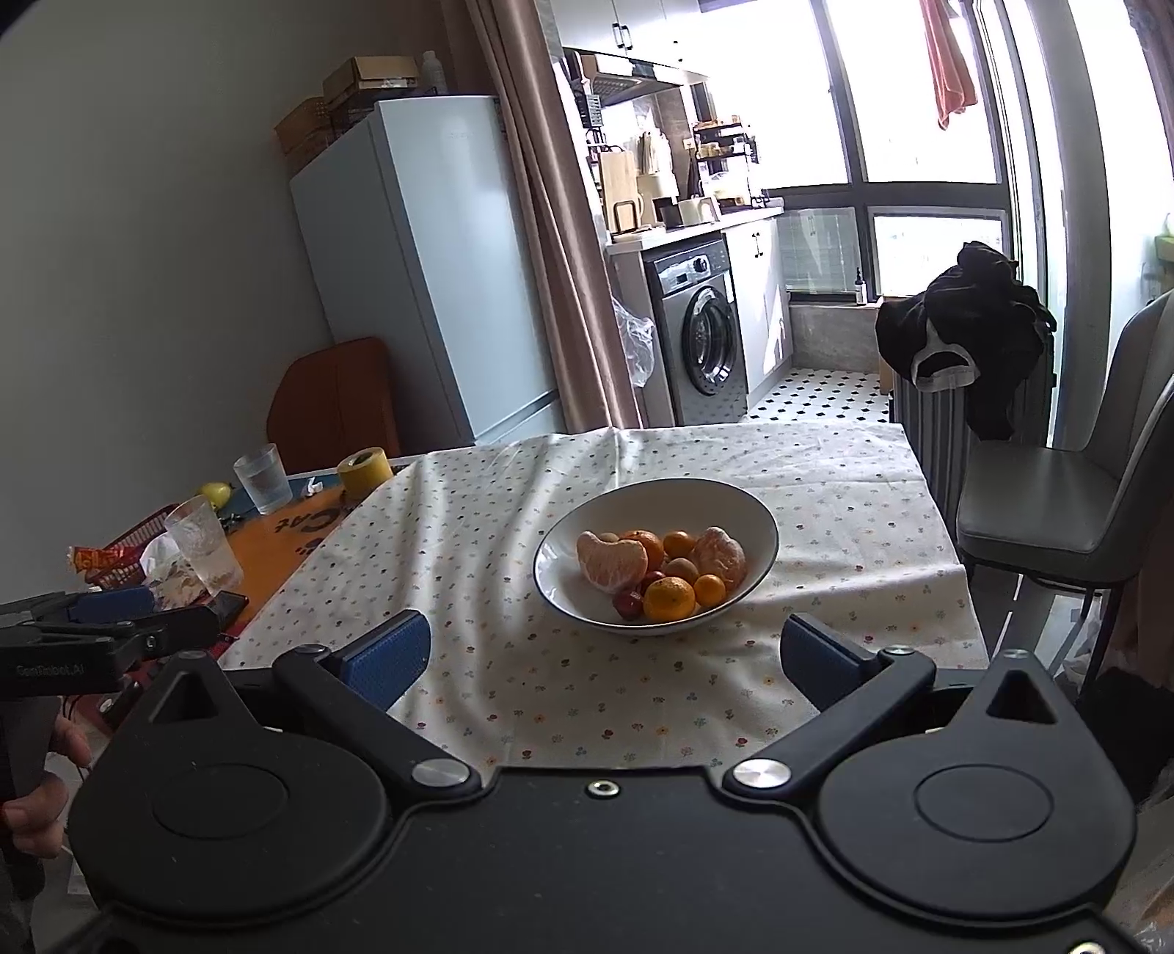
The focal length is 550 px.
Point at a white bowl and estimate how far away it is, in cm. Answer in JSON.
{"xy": [690, 505], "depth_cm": 51.9}
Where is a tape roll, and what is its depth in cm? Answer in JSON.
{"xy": [365, 472], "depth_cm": 75.8}
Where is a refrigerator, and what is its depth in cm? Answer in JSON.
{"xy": [409, 220], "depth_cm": 106.8}
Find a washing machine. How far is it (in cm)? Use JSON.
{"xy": [690, 286], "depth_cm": 196.1}
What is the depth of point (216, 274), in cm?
113.8
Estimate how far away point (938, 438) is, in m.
1.195
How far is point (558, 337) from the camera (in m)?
1.455
